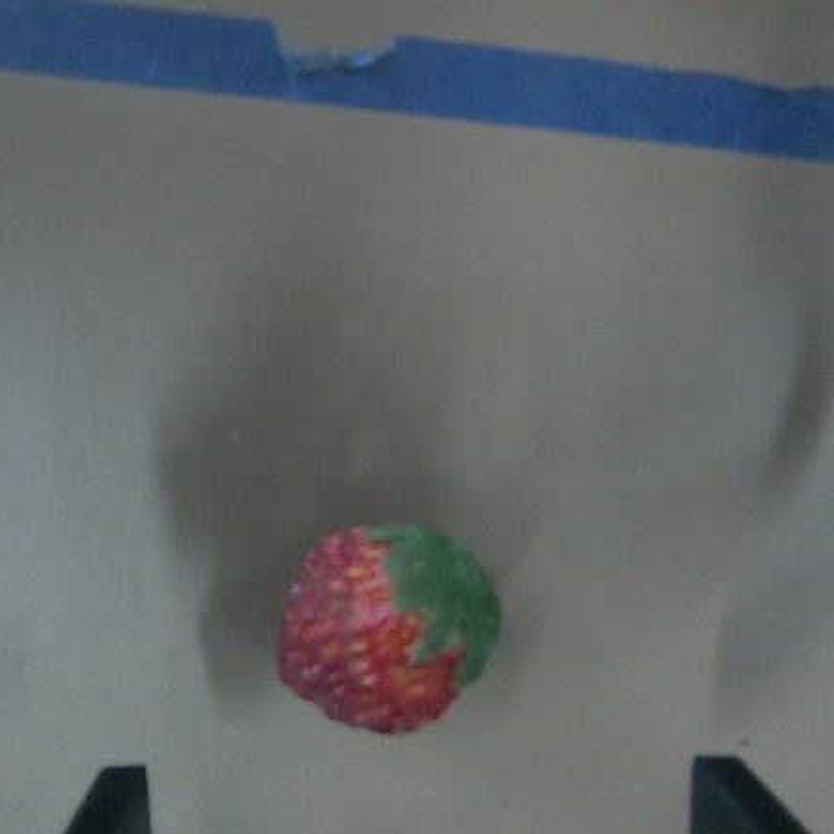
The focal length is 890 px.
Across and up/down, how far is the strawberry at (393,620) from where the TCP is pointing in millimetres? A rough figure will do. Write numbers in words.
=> five millimetres left, thirty-nine millimetres up
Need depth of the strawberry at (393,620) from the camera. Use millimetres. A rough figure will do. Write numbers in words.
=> one hundred twenty-five millimetres
